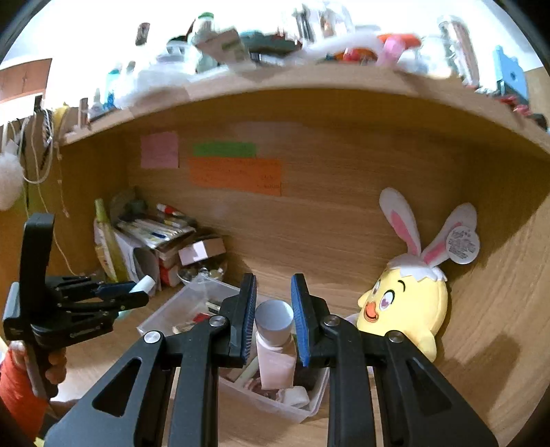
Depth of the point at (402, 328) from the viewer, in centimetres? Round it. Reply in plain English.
20 centimetres.
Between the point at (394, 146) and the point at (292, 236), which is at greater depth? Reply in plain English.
The point at (292, 236) is further.
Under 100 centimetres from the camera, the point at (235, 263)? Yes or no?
Yes
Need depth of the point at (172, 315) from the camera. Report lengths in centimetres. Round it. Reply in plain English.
Close to 30 centimetres.
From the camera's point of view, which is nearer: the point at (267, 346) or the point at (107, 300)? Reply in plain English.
It's the point at (267, 346).
